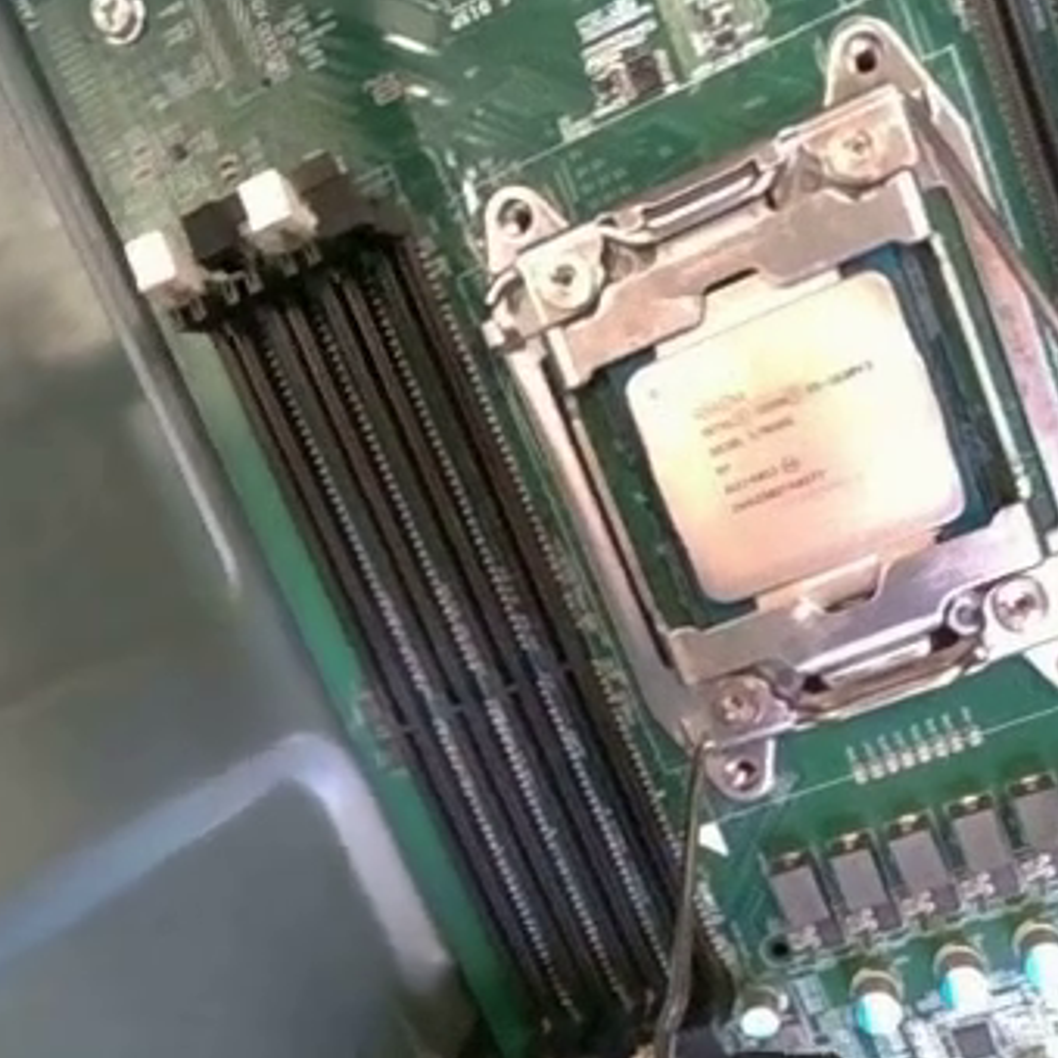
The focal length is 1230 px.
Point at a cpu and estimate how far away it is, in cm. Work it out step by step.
Location: (798, 430)
Edge pixels: (743, 283), (836, 563)
Apparent size = √((836 − 743)² + (563 − 283)²) = 295 px
Actual size ≈ 4.3 cm
Distance from the camera = focal length × actual size ÷ apparent size = 1230 × 4.3 ÷ 295 = 17.9 cm
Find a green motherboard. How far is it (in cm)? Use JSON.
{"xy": [328, 79], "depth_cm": 18.6}
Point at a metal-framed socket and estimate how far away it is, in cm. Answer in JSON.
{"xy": [639, 247], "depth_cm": 18.1}
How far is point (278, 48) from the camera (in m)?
0.186
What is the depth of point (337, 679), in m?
0.212
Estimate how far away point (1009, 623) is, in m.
0.185
